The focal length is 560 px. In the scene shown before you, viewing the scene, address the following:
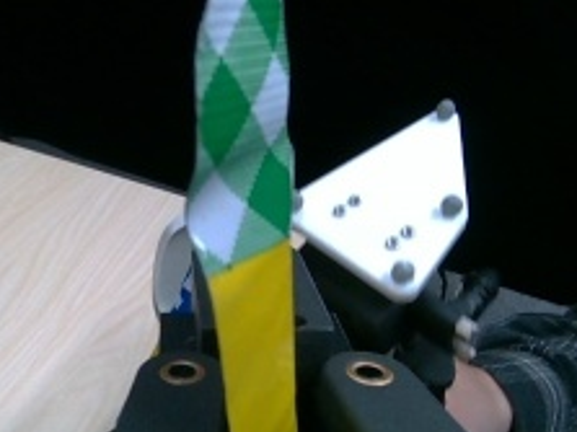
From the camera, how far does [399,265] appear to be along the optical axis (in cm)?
16.8

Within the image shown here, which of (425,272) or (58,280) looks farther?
(58,280)

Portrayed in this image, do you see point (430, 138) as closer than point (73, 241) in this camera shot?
Yes

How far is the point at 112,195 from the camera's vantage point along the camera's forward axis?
64.6 cm

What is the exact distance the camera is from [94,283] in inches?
19.92

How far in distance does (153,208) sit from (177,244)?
0.351m

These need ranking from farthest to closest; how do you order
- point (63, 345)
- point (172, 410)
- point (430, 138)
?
1. point (63, 345)
2. point (430, 138)
3. point (172, 410)

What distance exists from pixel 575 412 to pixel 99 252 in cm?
41.4

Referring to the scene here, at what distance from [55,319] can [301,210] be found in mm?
341

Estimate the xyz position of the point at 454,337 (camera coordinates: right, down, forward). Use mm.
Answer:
(50, 38, 181)

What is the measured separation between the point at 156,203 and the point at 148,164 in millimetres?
660

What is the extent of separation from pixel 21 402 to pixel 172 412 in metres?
0.371

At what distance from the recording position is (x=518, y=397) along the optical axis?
31.1cm

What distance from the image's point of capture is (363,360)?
78 mm

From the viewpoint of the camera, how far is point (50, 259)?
518mm

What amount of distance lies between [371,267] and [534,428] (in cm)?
19.2

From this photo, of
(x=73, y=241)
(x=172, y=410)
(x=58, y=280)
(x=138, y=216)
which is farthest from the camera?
(x=138, y=216)

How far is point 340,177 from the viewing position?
20.2 cm

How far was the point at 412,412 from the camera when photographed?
0.221ft

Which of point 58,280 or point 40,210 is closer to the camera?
point 58,280

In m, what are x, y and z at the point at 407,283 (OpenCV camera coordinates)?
(0.033, 0.019, 0.167)

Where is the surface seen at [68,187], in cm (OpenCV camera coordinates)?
(-26.1, -3.5, 63.7)

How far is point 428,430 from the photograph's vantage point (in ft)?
0.210
